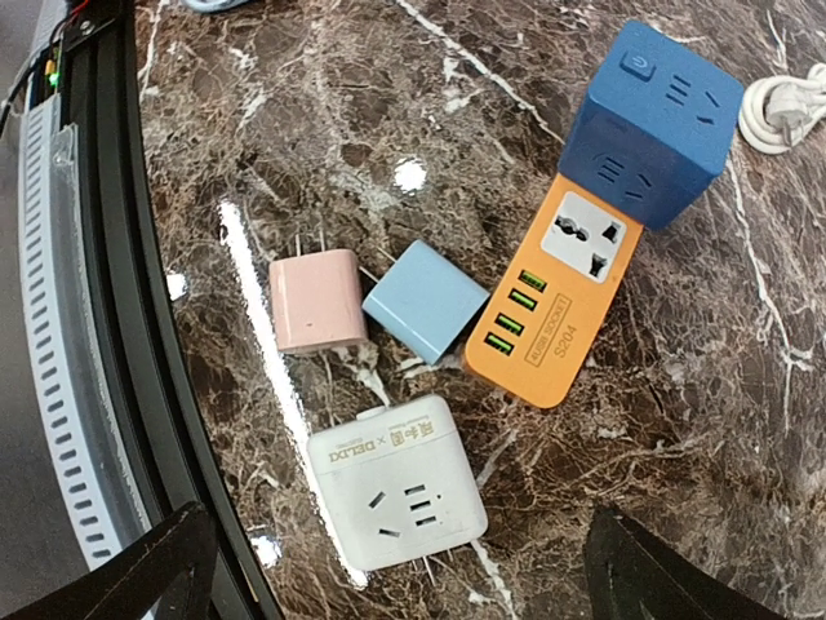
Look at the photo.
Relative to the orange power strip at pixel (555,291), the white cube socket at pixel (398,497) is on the left in the image.
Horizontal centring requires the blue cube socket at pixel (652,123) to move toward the left.
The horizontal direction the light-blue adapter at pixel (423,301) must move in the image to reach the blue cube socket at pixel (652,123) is right.
